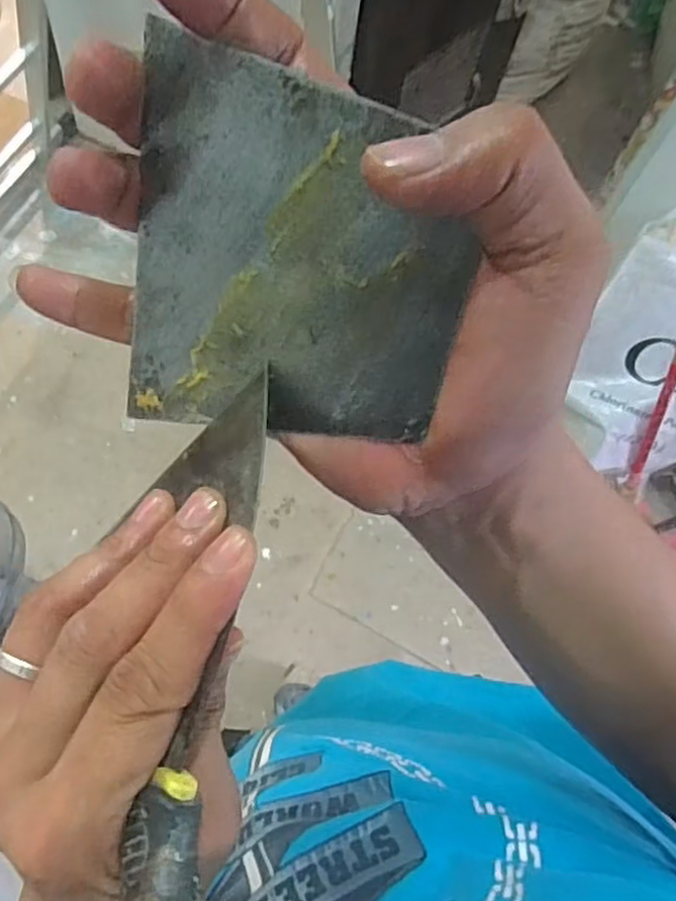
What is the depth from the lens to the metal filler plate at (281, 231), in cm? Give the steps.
Edge pixels: (281, 64), (281, 433)
Real size across the view ≈ 10.5 cm
Size in pixels = 433 − 64 = 369 px
Focal length ≈ 680 px
Depth = focal length × real size / size in pixels = 680 × 10.5 / 369 = 19.3 cm
